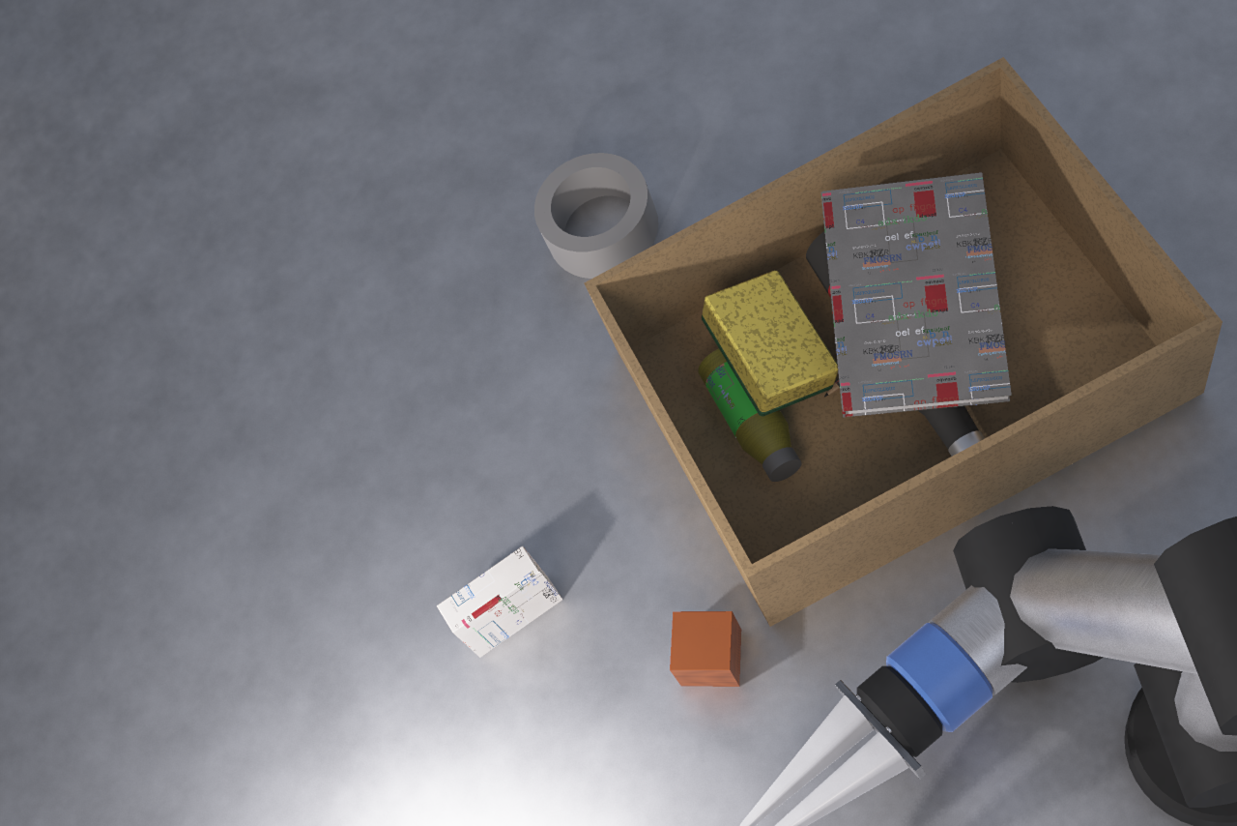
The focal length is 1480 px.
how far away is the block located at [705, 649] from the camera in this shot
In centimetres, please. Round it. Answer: 116
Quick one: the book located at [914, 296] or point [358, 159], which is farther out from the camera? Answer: point [358, 159]
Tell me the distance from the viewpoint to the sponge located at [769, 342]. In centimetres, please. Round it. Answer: 123
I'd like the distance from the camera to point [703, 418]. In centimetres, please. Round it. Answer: 130
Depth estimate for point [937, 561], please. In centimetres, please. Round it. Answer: 120
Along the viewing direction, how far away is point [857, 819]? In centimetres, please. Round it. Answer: 112
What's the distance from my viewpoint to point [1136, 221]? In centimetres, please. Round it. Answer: 115
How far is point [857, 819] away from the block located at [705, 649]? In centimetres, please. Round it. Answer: 17
